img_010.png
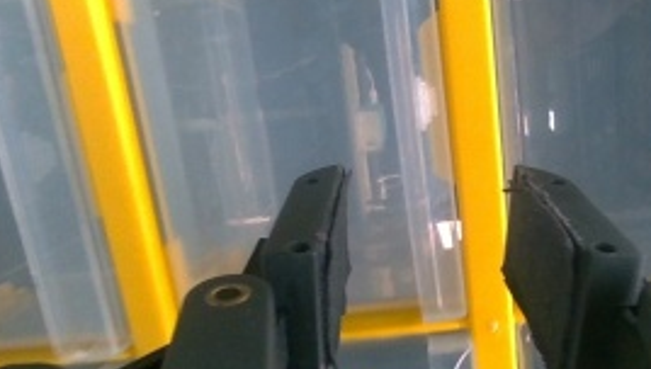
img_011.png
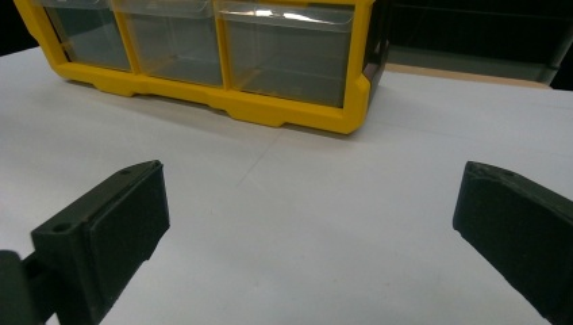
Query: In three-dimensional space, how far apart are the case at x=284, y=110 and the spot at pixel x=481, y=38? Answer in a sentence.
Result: The case at x=284, y=110 and the spot at pixel x=481, y=38 are 56.4in apart.
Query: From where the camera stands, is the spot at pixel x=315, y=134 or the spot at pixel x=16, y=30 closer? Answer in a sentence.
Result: For the spot at pixel x=315, y=134 versus the spot at pixel x=16, y=30, closer to the camera is the spot at pixel x=315, y=134.
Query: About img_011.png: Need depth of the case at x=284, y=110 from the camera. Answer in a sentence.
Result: From where the picture was taken, the case at x=284, y=110 is about 10.4in away.
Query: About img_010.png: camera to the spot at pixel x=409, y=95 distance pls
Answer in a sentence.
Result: The distance from the camera to the spot at pixel x=409, y=95 is 5.3in.
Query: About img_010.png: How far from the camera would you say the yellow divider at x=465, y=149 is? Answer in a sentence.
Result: The camera sees the yellow divider at x=465, y=149 at a depth of 5.2in.
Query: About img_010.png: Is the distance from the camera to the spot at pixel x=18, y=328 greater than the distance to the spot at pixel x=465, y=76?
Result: yes
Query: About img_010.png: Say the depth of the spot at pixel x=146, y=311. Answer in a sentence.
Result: The estimated depth of the spot at pixel x=146, y=311 from the camera is 6.0in.
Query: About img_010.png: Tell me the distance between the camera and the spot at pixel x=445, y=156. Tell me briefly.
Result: The depth of the spot at pixel x=445, y=156 is 5.3in.
